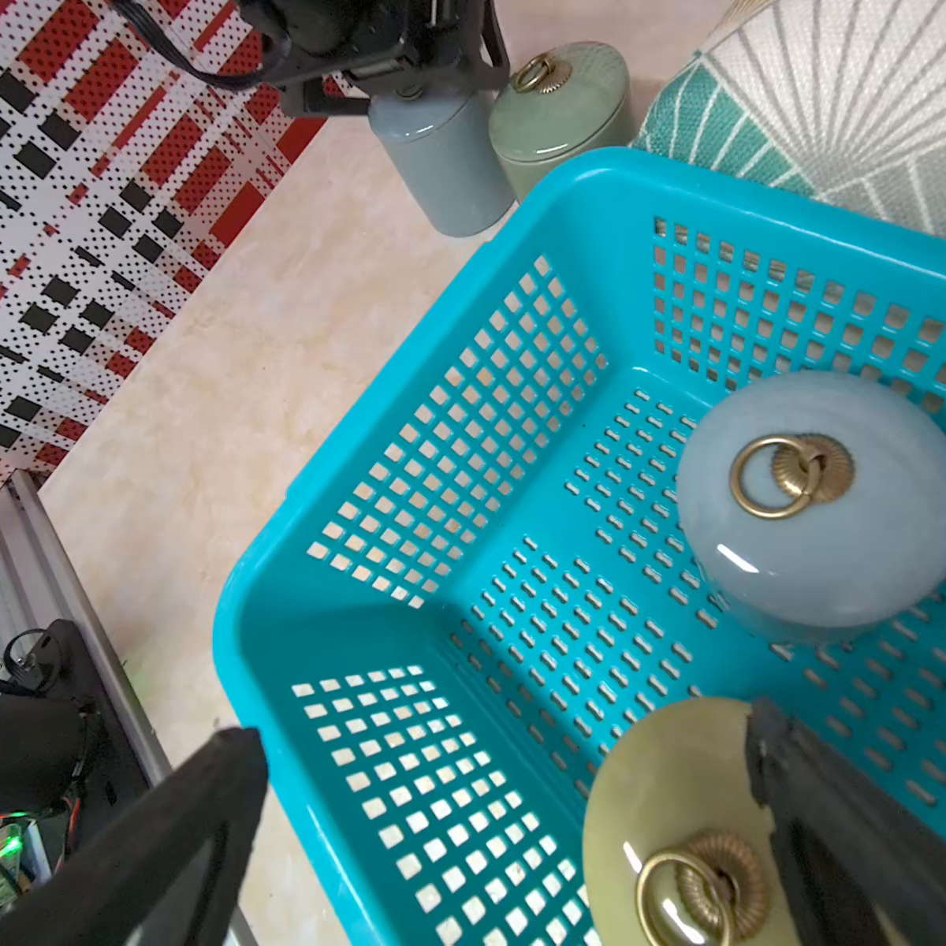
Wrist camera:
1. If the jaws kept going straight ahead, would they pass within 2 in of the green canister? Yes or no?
no
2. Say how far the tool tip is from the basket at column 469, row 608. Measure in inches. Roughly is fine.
8
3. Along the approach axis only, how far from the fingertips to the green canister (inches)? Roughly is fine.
10
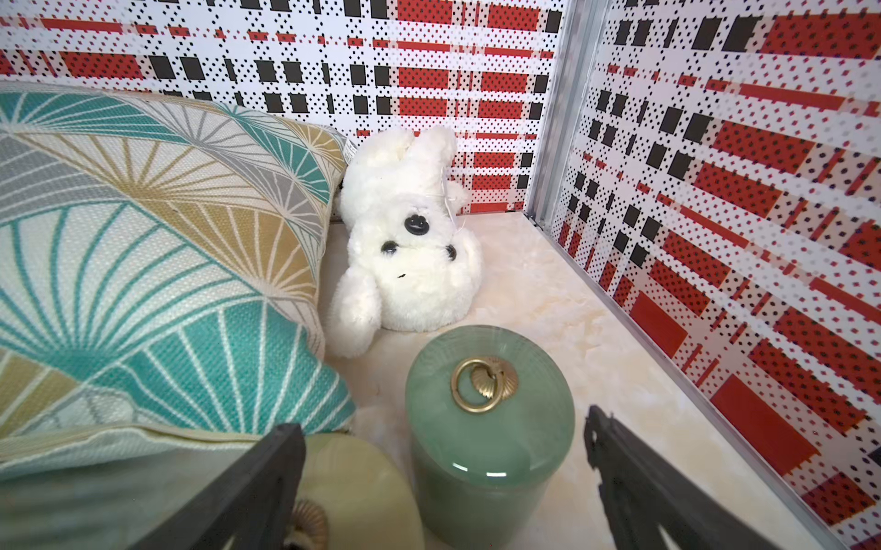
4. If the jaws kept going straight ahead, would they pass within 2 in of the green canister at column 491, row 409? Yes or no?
yes
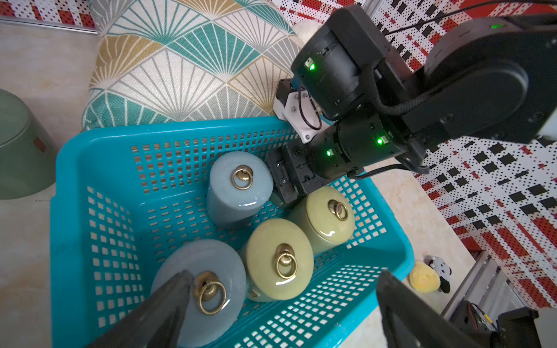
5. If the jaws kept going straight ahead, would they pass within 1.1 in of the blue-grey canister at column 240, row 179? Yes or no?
no
